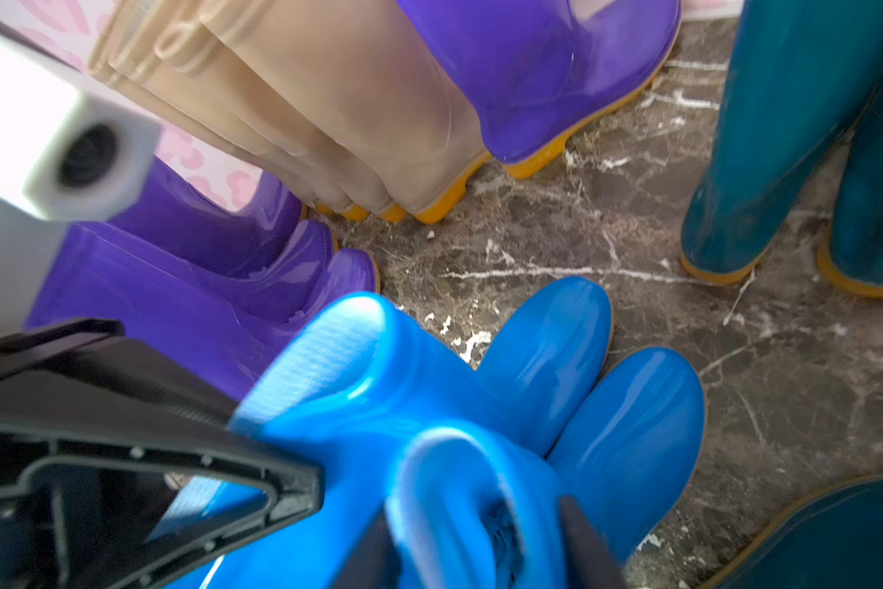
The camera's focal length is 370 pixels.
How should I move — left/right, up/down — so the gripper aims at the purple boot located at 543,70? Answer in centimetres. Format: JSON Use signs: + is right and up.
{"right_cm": 5.9, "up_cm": 11.4}

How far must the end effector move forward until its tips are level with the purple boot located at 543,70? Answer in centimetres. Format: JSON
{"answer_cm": 32.5}

